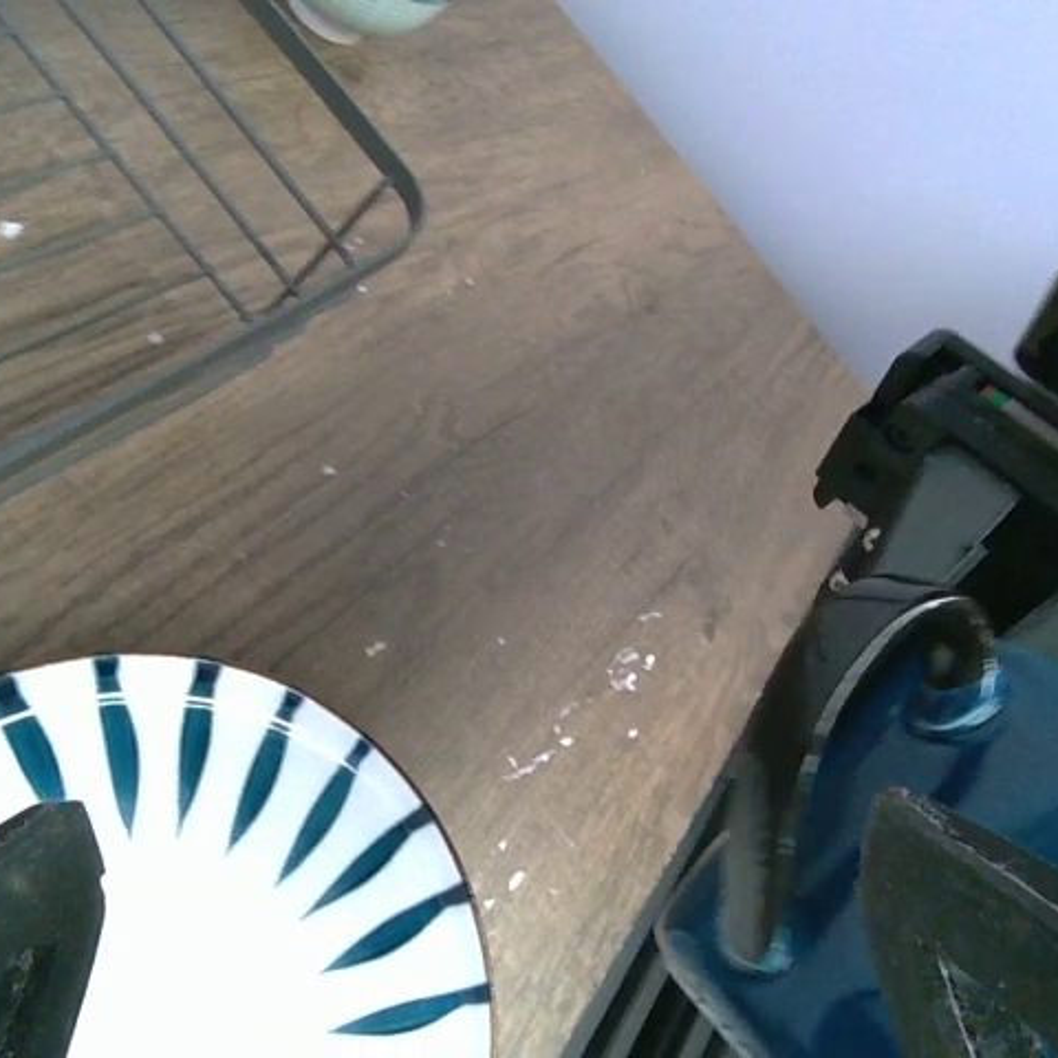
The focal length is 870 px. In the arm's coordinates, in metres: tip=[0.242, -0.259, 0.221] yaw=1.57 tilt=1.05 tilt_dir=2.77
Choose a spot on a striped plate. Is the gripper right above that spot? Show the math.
Striped plate: pixel (292, 915)
Going straight down, the gripper lands at: (131, 946)
Offset right in the picture ≈ 0.043 m
Offset up in the picture ≈ 0.010 m
Picture right, in the arm's axes = (cos(yaw), sin(yaw)) = (cos(1.57), sin(1.57)) = (0.001, 1.000)
Picture up, in the arm's axes = (-sin(yaw), cos(yaw)) = (-1.000, 0.001)
Move = offset right × picture right + offset up × picture up = 0.043 × (0.001, 1.000) + 0.010 × (-1.000, 0.001) = (-0.010, 0.043) m
Goal = tip + move = (0.242, -0.259) + (-0.010, 0.043) = (0.232, -0.216) m
Length of the move = √((-0.010)² + 0.043²) = 0.044 m
Lined up (within 0.02 m)? 0.044 ≥ 0.02, so no
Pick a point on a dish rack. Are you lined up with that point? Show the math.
Dish rack: pixel (47, 219)
Going straight down, the gripper lands at: (131, 946)
Offset right in the picture ≈ -0.072 m
Offset up in the picture ≈ 0.261 m
Picture right, in the arm's axes = (cos(yaw), sin(yaw)) = (cos(1.57), sin(1.57)) = (0.001, 1.000)
Picture up, in the arm's axes = (-sin(yaw), cos(yaw)) = (-1.000, 0.001)
Move = offset right × picture right + offset up × picture up = -0.072 × (0.001, 1.000) + 0.261 × (-1.000, 0.001) = (-0.261, -0.072) m
Goal = tip + move = (0.242, -0.259) + (-0.261, -0.072) = (-0.019, -0.331) m
Length of the move = √((-0.261)² + (-0.072)²) = 0.271 m
Lined up (within 0.02 m)? 0.271 ≥ 0.02, so no
